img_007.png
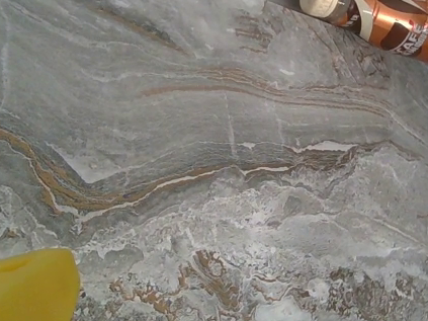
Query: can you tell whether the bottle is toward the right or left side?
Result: Right
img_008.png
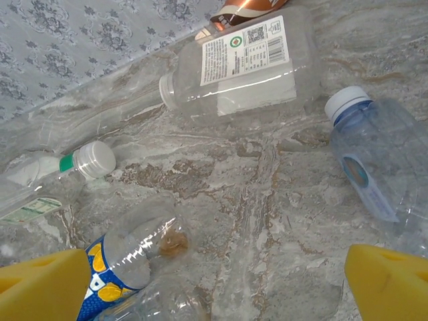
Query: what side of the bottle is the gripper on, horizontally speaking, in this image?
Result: Right
